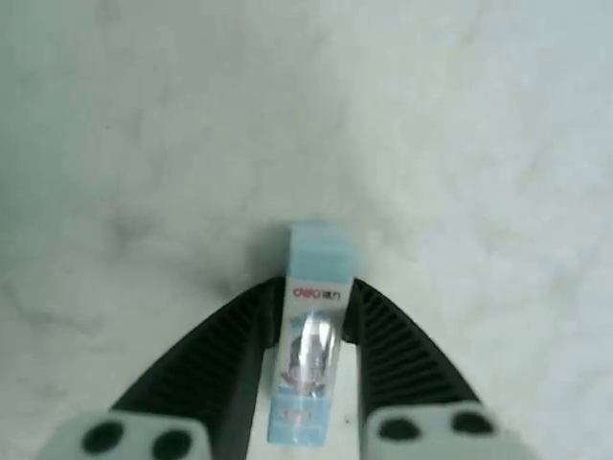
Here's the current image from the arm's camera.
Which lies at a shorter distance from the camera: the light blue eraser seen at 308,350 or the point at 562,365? light blue eraser seen at 308,350
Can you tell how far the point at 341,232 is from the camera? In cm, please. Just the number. 12.8
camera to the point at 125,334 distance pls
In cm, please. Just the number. 13.5
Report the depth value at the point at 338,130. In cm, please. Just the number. 12.0
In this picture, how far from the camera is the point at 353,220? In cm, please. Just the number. 12.8
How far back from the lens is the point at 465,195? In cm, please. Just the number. 12.7
